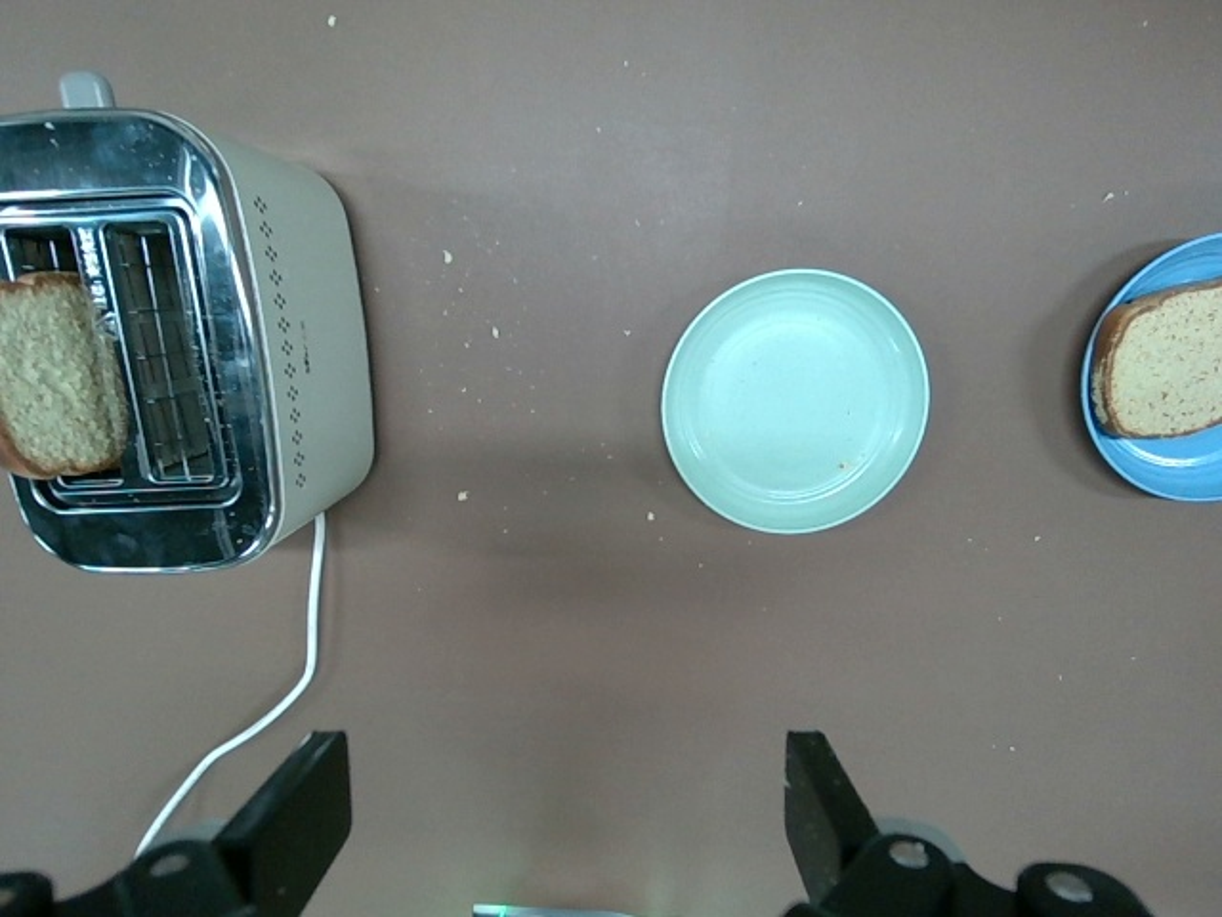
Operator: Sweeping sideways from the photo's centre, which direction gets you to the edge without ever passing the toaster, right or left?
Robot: right
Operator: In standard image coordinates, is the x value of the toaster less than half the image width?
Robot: yes
